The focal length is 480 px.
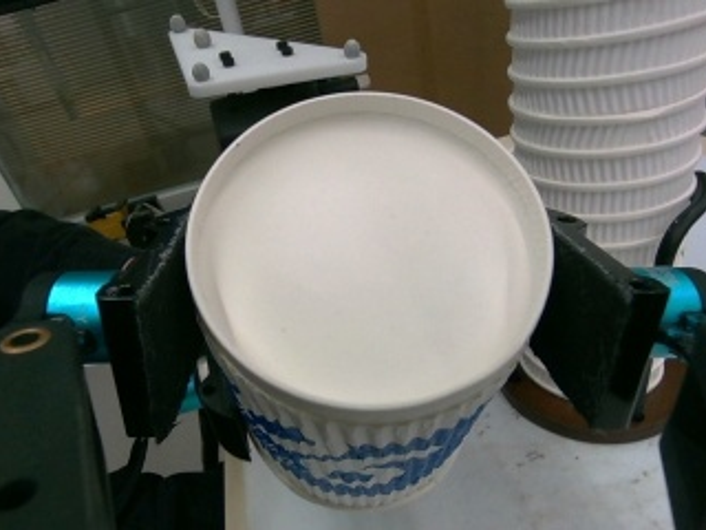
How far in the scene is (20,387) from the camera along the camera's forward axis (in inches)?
2.25

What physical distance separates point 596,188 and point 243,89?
15.1 cm

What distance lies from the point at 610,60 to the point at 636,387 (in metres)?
0.152

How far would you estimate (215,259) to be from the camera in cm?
9.0

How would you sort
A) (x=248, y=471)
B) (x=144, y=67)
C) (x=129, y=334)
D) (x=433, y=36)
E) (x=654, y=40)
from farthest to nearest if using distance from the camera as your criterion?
(x=144, y=67) → (x=433, y=36) → (x=248, y=471) → (x=654, y=40) → (x=129, y=334)

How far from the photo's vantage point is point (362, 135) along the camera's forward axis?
0.105 metres

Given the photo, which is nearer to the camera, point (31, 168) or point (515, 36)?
point (515, 36)

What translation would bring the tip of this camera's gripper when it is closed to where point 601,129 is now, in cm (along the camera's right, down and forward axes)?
(9.8, -6.1, 8.6)

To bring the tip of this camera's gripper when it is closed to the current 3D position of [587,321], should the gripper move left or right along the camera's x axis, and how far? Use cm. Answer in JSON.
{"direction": "right", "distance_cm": 3.9}

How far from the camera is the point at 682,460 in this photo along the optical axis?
2.85 inches

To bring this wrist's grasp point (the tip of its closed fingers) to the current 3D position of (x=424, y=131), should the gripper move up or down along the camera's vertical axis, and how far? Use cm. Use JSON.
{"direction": "up", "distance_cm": 3.5}

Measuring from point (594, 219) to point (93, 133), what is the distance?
7.920ft

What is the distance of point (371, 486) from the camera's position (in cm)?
9.4

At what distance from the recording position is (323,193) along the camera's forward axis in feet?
0.322

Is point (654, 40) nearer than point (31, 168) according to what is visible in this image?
Yes

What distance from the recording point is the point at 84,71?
78.96 inches

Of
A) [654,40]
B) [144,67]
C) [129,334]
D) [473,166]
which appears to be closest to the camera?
[129,334]

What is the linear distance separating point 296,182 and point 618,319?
63 mm

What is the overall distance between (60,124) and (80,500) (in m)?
2.497

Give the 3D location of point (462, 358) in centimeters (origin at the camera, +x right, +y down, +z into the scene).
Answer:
(1.8, 1.5, 8.0)

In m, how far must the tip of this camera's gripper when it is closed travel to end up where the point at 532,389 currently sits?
0.216

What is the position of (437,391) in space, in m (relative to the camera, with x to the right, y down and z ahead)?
(0.013, 0.020, 0.077)

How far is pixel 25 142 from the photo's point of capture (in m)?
2.043

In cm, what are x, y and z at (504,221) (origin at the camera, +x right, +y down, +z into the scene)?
(2.9, -0.8, 9.6)

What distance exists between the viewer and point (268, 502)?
26.8cm
